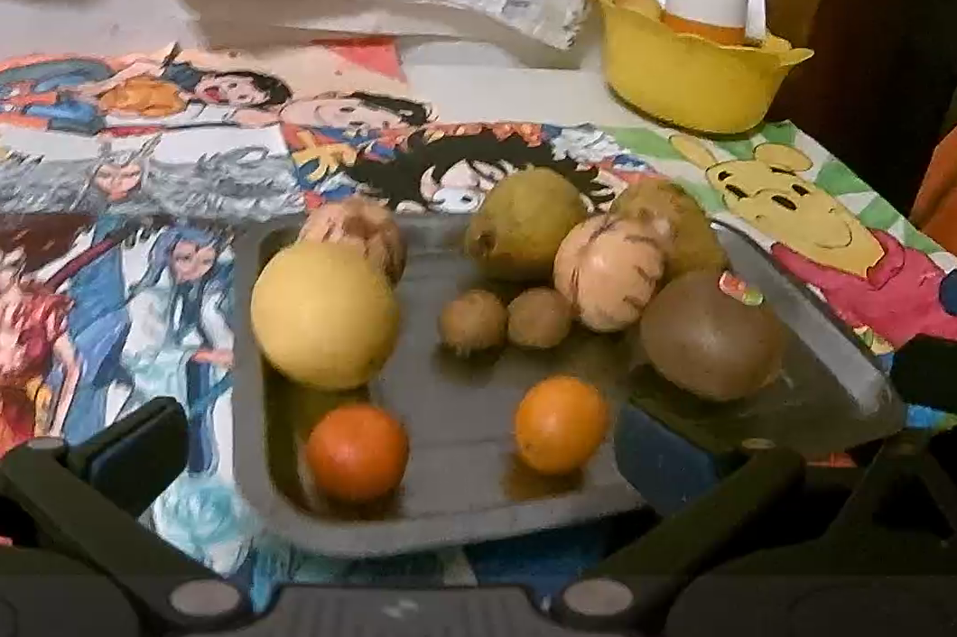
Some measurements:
Operator: Stitching this image onto the left end of a panorama, would the yellow bowl @ 694,72 sit nearer the stitch line than the far edge?
Robot: Yes.
Operator: Which way should the camera pan to push the yellow bowl @ 694,72 out of the frame as quickly as possible: left or right?
Robot: Left.
